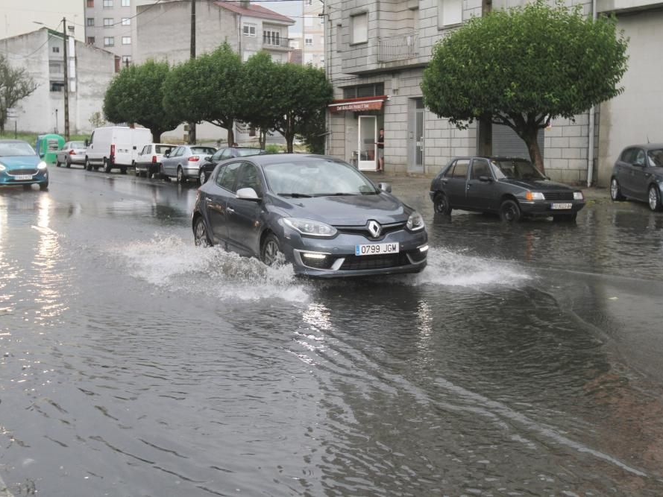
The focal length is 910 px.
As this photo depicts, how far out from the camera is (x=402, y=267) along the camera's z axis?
969 cm

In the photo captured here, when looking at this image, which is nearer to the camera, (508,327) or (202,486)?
(202,486)

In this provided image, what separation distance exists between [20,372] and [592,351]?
415 cm

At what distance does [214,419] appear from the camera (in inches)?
204

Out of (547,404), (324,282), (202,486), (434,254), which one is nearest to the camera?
(202,486)

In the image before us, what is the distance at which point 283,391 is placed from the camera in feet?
18.9

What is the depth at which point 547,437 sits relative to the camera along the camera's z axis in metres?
4.79

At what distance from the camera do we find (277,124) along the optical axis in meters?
44.8

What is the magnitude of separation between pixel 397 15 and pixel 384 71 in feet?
7.75

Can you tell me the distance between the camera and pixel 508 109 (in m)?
23.9

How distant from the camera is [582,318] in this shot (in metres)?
8.14

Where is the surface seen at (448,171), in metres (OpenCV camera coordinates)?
(2.61, -1.71, 20.24)

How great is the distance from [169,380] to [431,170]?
101 feet

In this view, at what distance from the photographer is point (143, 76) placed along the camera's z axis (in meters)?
55.9

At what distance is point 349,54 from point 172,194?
15.8 m

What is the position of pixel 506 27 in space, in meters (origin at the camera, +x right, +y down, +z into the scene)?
(4.59, -5.79, 23.71)

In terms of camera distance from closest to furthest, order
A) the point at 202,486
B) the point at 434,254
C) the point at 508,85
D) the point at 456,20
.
the point at 202,486 < the point at 434,254 < the point at 508,85 < the point at 456,20

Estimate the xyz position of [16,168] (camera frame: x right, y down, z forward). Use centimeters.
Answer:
(-957, -242, 2757)

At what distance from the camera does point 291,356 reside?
263 inches

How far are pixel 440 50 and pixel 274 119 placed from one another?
64.3 feet

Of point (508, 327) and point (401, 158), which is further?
point (401, 158)

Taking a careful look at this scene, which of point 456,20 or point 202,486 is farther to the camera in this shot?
point 456,20

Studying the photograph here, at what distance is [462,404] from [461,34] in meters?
20.5
